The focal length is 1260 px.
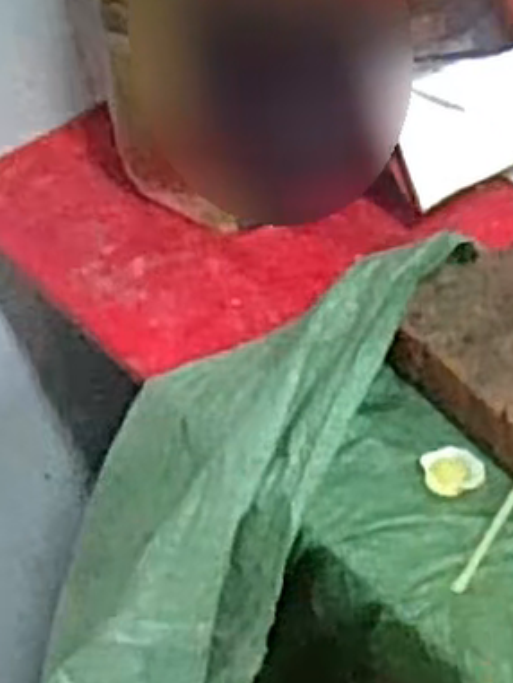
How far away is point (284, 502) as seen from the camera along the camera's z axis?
0.743m

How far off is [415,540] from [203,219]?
33.0 centimetres

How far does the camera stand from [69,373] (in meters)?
1.156

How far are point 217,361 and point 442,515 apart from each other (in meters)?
0.181

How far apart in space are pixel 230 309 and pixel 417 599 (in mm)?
264

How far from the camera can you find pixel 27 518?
122.7 cm

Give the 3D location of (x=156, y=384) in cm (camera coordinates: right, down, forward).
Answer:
(-6.4, 2.8, 82.7)

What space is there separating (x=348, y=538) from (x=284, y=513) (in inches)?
1.65

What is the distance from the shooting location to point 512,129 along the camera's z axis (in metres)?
0.885

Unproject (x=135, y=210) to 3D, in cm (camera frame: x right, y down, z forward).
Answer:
(-8.9, -9.7, 95.8)

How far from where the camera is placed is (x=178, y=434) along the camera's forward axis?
0.815m

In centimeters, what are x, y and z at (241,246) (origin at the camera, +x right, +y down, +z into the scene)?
(-1.0, -6.8, 92.1)

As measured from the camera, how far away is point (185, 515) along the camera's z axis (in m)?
0.761

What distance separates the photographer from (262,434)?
761 millimetres

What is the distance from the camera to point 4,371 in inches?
44.25

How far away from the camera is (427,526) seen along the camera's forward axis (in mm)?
724

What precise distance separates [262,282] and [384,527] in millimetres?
230
